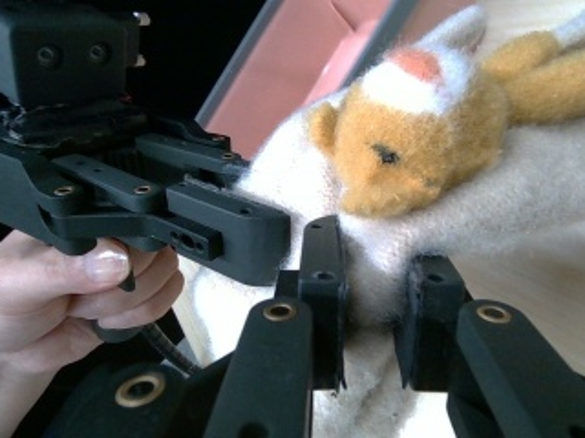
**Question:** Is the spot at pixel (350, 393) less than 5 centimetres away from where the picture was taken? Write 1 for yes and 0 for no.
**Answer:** 0

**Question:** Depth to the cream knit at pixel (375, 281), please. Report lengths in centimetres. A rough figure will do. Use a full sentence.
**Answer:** From where the picture was taken, the cream knit at pixel (375, 281) is about 9 centimetres away.

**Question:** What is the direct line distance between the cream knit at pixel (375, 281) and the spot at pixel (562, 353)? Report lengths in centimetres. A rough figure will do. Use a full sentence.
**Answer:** The cream knit at pixel (375, 281) and the spot at pixel (562, 353) sit about 15 centimetres from each other.

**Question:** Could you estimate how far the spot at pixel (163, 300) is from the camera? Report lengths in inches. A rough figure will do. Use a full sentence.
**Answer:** Seen from the camera, the spot at pixel (163, 300) lies at a depth of 8 inches.

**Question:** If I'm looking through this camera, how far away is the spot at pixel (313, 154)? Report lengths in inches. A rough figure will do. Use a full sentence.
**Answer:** In camera coordinates, the spot at pixel (313, 154) has a depth of 5 inches.

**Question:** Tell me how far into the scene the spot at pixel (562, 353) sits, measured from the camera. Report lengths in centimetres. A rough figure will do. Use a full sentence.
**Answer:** The estimated depth of the spot at pixel (562, 353) from the camera is 17 centimetres.

